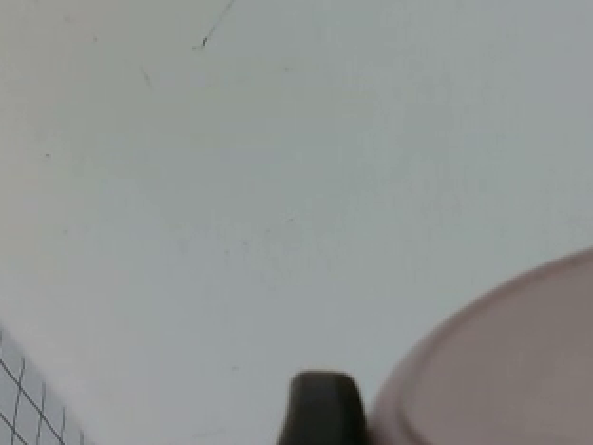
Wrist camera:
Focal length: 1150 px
Q1. Determine whether the spot at pixel 23,413 or the spot at pixel 381,75 is closer to the camera. Answer in a sentence.
A1. Checking the spot at pixel 23,413 against the spot at pixel 381,75, the one with less depth is the spot at pixel 381,75.

Q2. Would you say the spot at pixel 153,320 lies more than 2 m from where the camera is? Answer yes or no.
A2. no

Q3. How far do you reckon the spot at pixel 23,413 is from the spot at pixel 153,320 (m)? Answer in a sentence.
A3. From the spot at pixel 23,413 to the spot at pixel 153,320 it is 0.100 m.

Q4. Compared with the spot at pixel 80,25, is the spot at pixel 132,309 closer to the camera? Answer yes or no.
A4. no

Q5. Has the spot at pixel 105,236 got more than 0.4 m of space between it and the camera? Answer yes or no.
A5. yes

